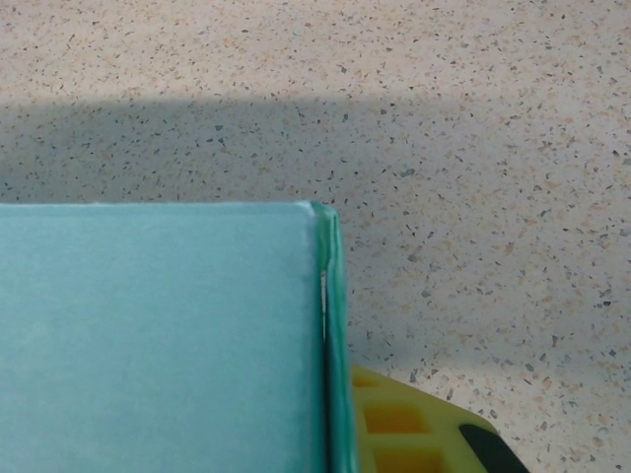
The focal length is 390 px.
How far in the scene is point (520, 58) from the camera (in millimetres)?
204

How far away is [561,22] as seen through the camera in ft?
0.68

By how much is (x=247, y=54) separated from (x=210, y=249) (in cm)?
20.6

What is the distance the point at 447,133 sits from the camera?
197 millimetres

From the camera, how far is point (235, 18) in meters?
0.24

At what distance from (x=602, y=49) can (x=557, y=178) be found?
0.08m

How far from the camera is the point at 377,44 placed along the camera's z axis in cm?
22.1

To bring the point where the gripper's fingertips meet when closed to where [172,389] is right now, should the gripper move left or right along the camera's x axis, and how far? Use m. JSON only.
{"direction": "left", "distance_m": 0.022}

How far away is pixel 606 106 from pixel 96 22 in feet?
1.03

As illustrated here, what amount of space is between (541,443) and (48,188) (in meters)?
0.28

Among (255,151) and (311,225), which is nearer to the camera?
(311,225)

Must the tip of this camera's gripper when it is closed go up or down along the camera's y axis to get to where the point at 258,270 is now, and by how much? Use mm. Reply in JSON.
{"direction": "up", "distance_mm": 30}

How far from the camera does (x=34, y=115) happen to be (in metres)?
0.24

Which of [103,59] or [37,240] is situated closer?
[37,240]

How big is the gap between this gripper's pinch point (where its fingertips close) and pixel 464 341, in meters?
0.10

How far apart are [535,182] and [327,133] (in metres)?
0.11

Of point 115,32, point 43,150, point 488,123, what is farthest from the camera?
point 115,32

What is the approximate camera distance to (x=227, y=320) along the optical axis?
0.06 metres

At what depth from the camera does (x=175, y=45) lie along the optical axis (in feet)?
0.80

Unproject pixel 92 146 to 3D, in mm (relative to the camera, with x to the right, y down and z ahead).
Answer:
(-135, -56, 229)

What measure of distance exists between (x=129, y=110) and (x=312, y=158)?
120 millimetres

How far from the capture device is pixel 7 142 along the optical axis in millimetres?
240

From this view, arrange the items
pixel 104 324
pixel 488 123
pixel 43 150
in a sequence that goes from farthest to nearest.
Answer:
pixel 43 150, pixel 488 123, pixel 104 324

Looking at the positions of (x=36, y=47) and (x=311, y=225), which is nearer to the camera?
(x=311, y=225)

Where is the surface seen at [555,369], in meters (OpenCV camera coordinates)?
(0.098, 0.053, 0.158)

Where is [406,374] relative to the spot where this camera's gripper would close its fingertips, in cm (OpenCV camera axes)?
(3.7, 2.3, 7.2)

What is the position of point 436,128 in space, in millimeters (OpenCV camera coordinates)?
(62, -58, 199)
